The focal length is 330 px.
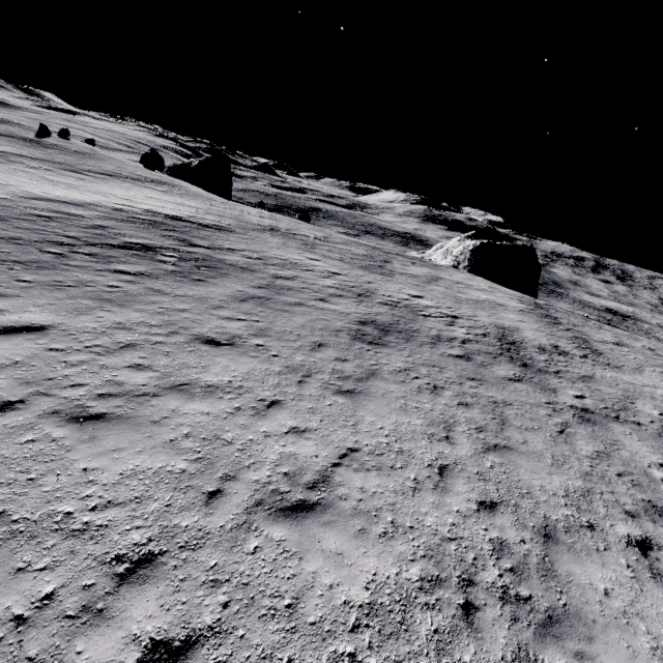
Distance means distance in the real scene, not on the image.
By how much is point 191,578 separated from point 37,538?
2.00 metres

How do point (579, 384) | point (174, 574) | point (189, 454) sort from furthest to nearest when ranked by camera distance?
point (579, 384), point (189, 454), point (174, 574)

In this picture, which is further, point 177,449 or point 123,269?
point 123,269

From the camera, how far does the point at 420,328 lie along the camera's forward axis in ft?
53.4

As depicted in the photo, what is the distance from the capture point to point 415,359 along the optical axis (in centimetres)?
1272

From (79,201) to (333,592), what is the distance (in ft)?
85.5

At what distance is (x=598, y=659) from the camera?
4582mm

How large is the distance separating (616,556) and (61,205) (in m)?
27.3

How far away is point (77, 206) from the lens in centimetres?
1989

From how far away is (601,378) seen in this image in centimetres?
1638

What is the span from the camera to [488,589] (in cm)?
509

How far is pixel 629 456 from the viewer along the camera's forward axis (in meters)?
10.1

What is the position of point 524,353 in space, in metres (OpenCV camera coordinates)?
(9.89, 1.14, 16.97)

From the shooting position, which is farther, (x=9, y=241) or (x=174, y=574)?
(x=9, y=241)

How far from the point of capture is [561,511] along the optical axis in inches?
280

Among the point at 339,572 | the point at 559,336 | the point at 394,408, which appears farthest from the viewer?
the point at 559,336

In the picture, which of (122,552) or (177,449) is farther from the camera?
(177,449)

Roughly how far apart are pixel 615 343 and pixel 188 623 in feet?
99.3

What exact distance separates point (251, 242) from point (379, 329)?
1349 centimetres

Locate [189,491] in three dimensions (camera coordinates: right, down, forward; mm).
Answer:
(-2281, 2563, 5309)

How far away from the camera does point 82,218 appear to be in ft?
59.2

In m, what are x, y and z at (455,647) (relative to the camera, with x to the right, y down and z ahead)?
(1.59, 4.07, 4.26)

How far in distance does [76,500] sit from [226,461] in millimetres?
2168
